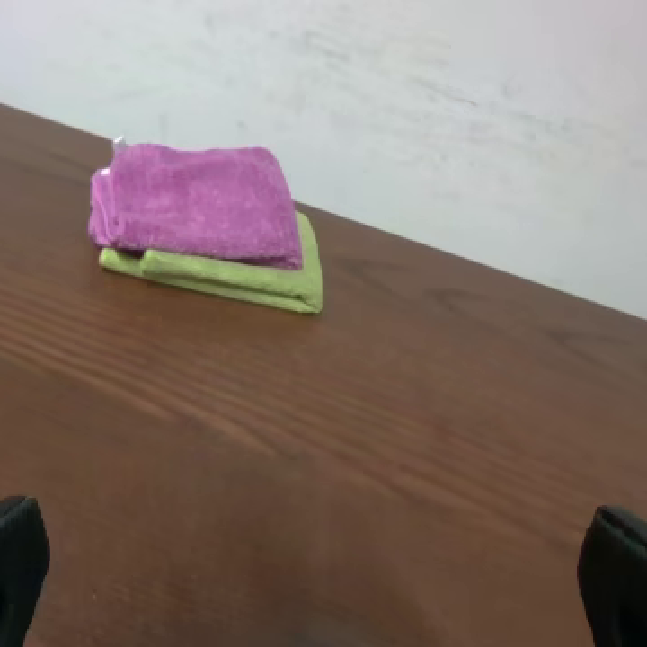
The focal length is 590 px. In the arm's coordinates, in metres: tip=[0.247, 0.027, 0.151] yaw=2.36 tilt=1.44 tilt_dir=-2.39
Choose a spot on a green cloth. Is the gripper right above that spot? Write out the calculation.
Green cloth: pixel (283, 288)
Spot straight below the gripper: below the image
Gap right in the image: about 0.017 m
Gap up in the image: about 0.317 m
Image right, in the arm's axes = (cos(yaw), sin(yaw)) = (cos(2.36), sin(2.36)) = (-0.710, 0.704)
Image up, in the arm's axes = (-sin(yaw), cos(yaw)) = (-0.704, -0.710)
Move = gap right * image right + gap up * image up = 0.017 * (-0.710, 0.704) + 0.317 * (-0.704, -0.710) = (-0.235, -0.213) m
Goal = tip + move = (0.247, 0.027) + (-0.235, -0.213) = (0.012, -0.186) m
Length of the move = sqrt((-0.235)^2 + (-0.213)^2) = 0.317 m
Lined up (within 0.02 m)? 0.317 >= 0.02, so no
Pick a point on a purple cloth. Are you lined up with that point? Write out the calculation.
Purple cloth: pixel (200, 203)
Spot straight below the gripper: below the image
Gap right in the image: about -0.057 m
Gap up in the image: about 0.364 m
Image right, in the arm's axes = (cos(yaw), sin(yaw)) = (cos(2.36), sin(2.36)) = (-0.710, 0.704)
Image up, in the arm's axes = (-sin(yaw), cos(yaw)) = (-0.704, -0.710)
Move = gap right * image right + gap up * image up = -0.057 * (-0.710, 0.704) + 0.364 * (-0.704, -0.710) = (-0.216, -0.299) m
Goal = tip + move = (0.247, 0.027) + (-0.216, -0.299) = (0.031, -0.272) m
Length of the move = sqrt((-0.216)^2 + (-0.299)^2) = 0.369 m
Lined up (within 0.02 m)? 0.369 >= 0.02, so no
